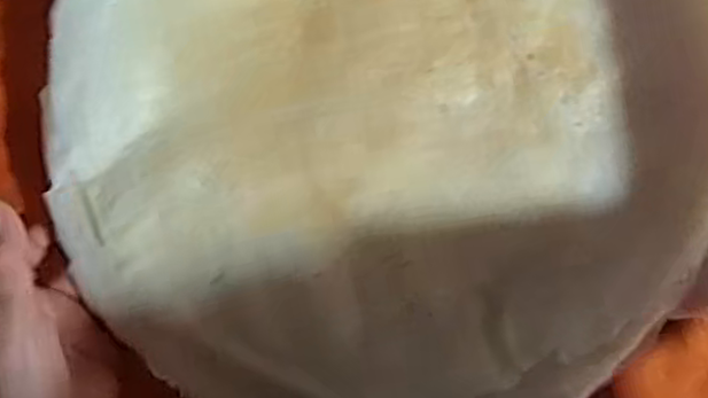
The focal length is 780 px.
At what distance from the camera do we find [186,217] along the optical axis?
0.421 m

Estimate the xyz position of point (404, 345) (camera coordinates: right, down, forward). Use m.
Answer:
(0.027, 0.074, 0.417)

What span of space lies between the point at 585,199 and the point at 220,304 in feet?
0.659

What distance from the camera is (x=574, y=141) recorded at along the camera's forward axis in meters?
0.419

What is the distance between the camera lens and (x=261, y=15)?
42.2 cm

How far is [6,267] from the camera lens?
36.2cm

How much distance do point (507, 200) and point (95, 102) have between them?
0.739 feet

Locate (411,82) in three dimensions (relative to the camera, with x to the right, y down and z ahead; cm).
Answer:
(3.2, -6.5, 42.4)

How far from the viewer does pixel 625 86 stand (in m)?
0.418

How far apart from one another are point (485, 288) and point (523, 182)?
5.9 centimetres

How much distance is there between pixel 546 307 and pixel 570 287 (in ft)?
0.057

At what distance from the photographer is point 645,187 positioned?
421 mm

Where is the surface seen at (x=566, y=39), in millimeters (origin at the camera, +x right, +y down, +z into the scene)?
(118, -89, 420)

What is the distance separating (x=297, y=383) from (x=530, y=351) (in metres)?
0.123

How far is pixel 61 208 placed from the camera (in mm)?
422

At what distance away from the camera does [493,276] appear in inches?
16.53

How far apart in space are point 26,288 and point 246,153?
124 mm

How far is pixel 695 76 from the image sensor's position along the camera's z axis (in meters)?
0.408
